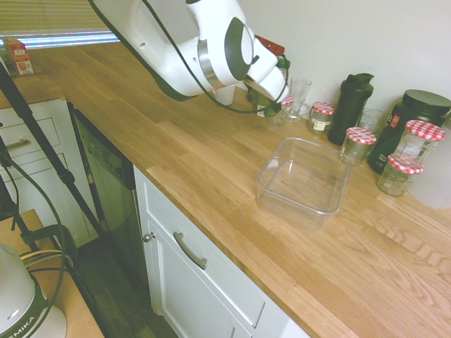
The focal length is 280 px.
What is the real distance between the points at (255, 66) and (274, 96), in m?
0.076
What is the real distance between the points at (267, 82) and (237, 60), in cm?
13.0
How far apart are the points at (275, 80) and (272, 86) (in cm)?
1.3
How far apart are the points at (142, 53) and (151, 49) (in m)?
0.016
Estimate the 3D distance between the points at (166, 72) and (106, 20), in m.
0.124
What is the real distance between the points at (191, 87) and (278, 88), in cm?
19.0
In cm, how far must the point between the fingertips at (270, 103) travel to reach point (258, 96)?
3.9
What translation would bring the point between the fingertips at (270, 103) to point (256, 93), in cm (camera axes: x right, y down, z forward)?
-3.8, -2.6, -0.3
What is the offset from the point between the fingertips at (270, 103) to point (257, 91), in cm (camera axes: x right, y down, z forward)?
-3.6, -2.9, -0.4
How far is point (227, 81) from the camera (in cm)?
47.0
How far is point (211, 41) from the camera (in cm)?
44.1
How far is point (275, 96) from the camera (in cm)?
58.0
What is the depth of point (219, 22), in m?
0.442
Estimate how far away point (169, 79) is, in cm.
48.5
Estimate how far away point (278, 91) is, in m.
0.577
